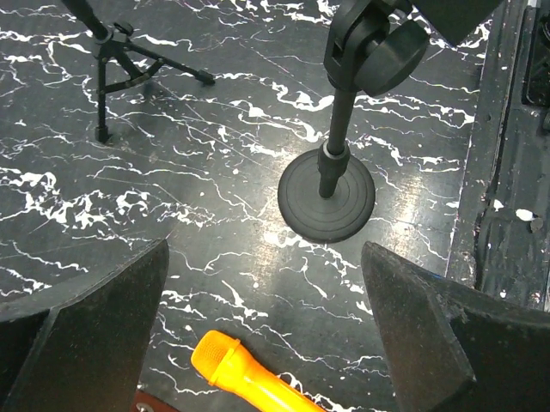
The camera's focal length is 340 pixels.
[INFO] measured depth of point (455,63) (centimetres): 41
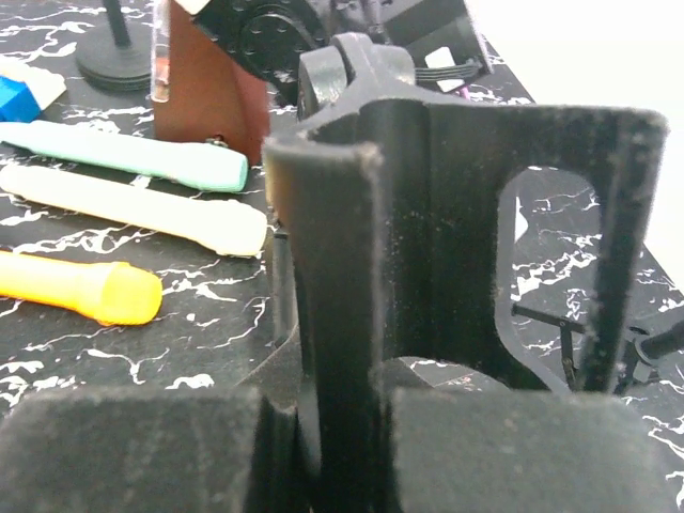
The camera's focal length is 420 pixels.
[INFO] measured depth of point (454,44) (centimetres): 23
